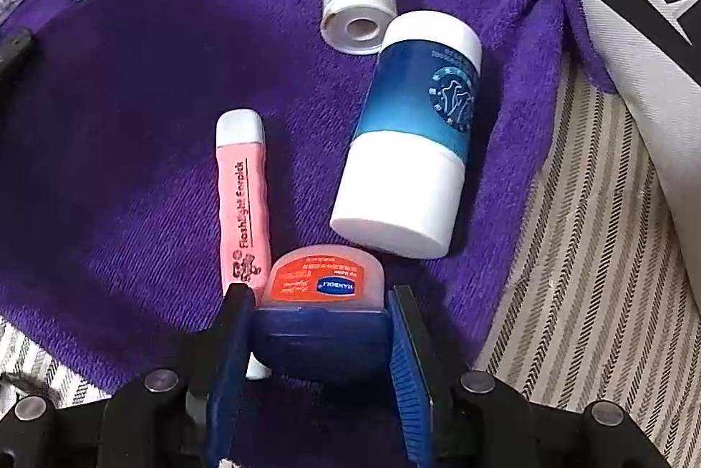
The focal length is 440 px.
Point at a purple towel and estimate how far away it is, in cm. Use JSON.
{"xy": [204, 43], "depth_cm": 17.3}
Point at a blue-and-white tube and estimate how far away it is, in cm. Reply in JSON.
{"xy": [408, 136], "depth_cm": 11.8}
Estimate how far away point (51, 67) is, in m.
0.175
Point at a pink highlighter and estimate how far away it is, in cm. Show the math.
Location: (245, 201)
Edge pixels: (219, 207), (266, 204)
Apparent size = √((266 − 219)² + (207 − 204)²) = 47 px
True size ≈ 1.5 cm
Distance from the camera = focal length × true size / apparent size = 440 × 1.5 / 47 = 14.0 cm
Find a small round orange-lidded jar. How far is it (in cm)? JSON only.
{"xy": [322, 287], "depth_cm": 10.9}
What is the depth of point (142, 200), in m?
0.151
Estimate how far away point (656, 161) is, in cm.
13.7
